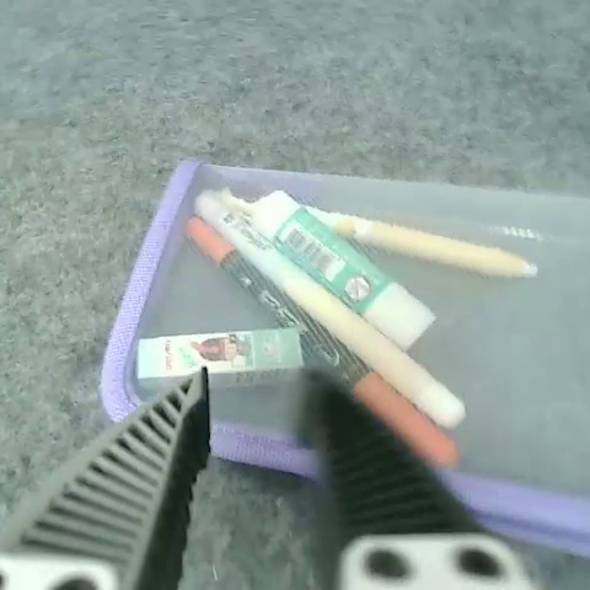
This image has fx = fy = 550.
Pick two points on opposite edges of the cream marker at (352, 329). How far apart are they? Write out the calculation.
Physical span ≈ 14.9 cm
Edge pixels: (198, 196), (459, 421)
Span in the image = √((459 − 198)² + (421 − 196)²) = 345 px
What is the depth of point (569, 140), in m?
0.274
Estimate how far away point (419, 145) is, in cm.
27.6
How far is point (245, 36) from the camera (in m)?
0.325
